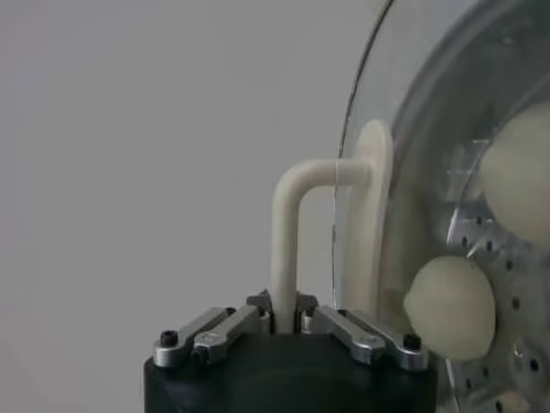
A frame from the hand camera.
The estimated depth of the spot at column 231, row 134 from the camera is 50.6 cm.
From the lens, the spot at column 123, row 89 is about 49.9 cm away.
The segment joining the spot at column 231, row 134 and the spot at column 83, row 191 has a length of 22.3 cm.
Along the camera's viewing axis, the spot at column 37, row 155 is 50.5 cm out.
The depth of the spot at column 26, row 37 is 49.2 cm.
From the viewpoint of this photo, the spot at column 182, row 299 is 52.4 cm away.
Straight-line distance, the spot at column 123, row 89 to the spot at column 59, row 195: 17.4 cm.
From the viewpoint of this photo, the spot at column 83, row 191 is 50.9 cm away.
